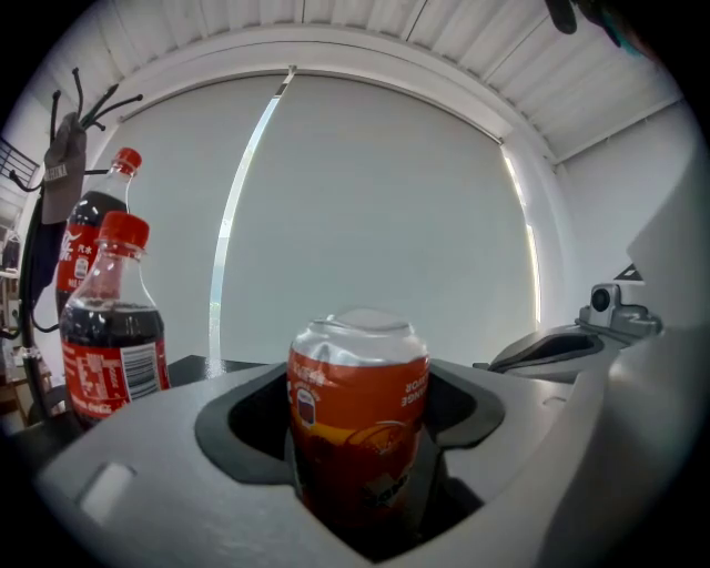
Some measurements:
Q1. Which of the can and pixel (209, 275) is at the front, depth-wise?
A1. The nearer one is the can.

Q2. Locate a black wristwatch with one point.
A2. I don't see a black wristwatch.

